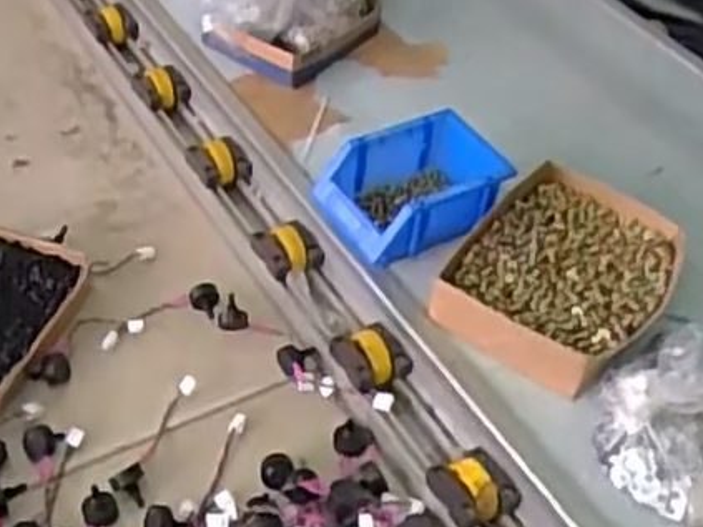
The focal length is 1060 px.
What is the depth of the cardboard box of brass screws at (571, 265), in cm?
94.4
